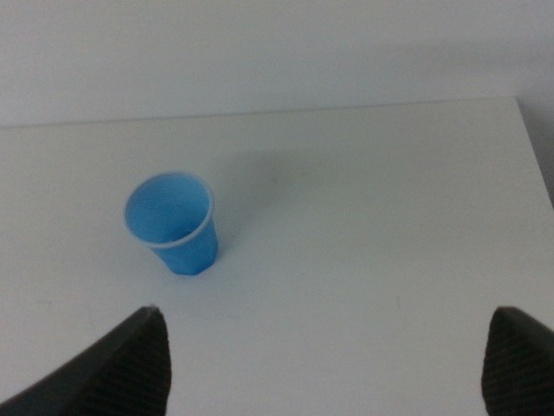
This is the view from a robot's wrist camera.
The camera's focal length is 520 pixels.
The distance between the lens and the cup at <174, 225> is 48.0 centimeters.
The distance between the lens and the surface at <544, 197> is 49.0 centimeters.
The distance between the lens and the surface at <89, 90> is 54.5 centimeters.
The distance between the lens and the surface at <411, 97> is 56.3 centimeters.
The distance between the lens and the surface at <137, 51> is 50.2 centimeters.
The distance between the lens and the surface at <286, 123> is 57.3 centimeters.
